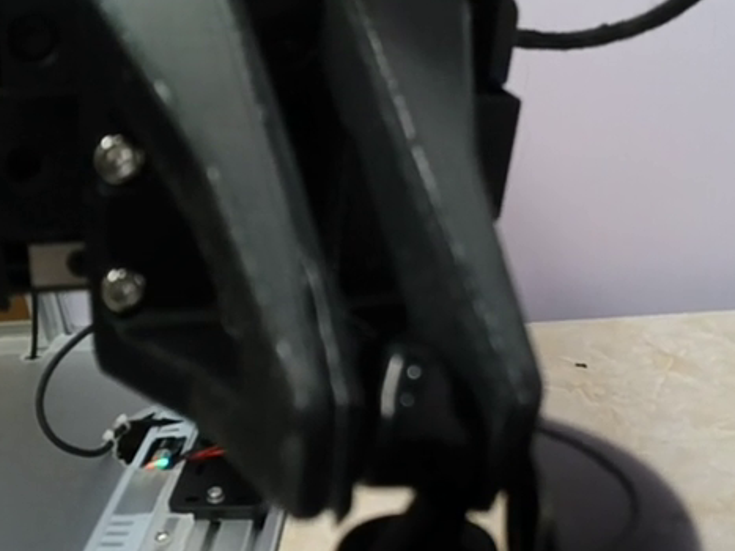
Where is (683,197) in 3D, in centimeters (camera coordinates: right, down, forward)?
(30.6, -7.7, 74.4)

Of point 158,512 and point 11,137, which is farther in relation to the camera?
point 158,512

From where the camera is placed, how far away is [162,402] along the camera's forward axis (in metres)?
0.11

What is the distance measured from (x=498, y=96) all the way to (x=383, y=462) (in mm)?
96

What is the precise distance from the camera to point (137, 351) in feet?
0.38

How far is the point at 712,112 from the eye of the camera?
0.71 metres

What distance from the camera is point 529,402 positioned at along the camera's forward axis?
0.07m

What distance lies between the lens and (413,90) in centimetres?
10.1

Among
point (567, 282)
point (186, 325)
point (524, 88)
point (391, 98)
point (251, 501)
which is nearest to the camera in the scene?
point (391, 98)

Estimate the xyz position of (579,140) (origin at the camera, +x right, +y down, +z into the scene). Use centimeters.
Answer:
(19.8, -12.6, 73.1)

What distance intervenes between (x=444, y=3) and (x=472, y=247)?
5.2 centimetres

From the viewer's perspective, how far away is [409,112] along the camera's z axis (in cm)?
9.8

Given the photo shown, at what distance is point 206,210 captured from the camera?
0.270ft

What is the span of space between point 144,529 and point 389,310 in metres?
0.44

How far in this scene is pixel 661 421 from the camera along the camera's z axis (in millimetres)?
572

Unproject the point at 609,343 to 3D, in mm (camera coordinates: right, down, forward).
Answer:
(214, 60, 690)

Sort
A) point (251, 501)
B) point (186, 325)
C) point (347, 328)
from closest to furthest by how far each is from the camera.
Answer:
1. point (347, 328)
2. point (186, 325)
3. point (251, 501)

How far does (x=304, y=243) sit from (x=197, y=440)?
0.55m

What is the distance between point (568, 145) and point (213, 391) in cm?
68.6

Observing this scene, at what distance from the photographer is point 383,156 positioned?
0.10 m

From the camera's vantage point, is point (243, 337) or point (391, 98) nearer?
point (243, 337)

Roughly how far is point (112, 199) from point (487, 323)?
0.06 metres

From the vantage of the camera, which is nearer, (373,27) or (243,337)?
(243,337)
